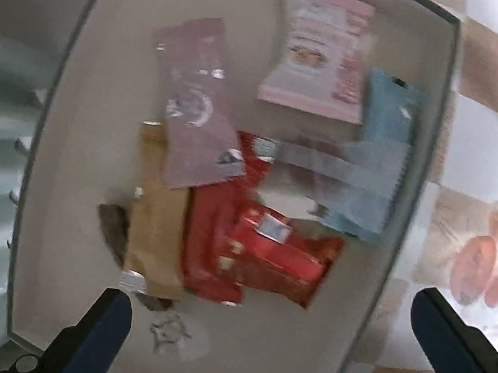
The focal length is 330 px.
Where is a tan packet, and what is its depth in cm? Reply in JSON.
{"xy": [156, 238], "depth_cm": 17.0}
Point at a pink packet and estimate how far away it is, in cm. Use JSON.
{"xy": [316, 49], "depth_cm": 17.2}
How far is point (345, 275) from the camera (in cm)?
20.0
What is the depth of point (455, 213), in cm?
20.6
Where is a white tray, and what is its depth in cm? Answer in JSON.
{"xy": [82, 87], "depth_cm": 17.9}
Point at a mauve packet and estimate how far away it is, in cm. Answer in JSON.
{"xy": [197, 109], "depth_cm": 17.6}
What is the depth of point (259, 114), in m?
0.191
